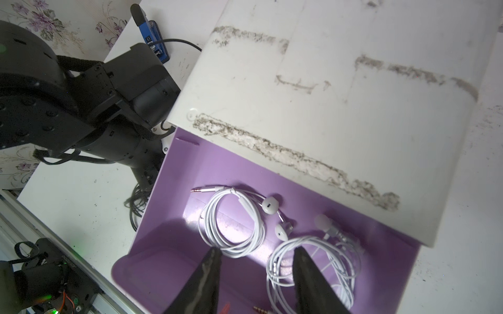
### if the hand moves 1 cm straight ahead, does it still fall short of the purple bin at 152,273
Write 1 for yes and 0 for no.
1

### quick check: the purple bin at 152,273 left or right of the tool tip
left

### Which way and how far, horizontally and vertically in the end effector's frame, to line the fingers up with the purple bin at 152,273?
8.9 cm left, 6.7 cm down

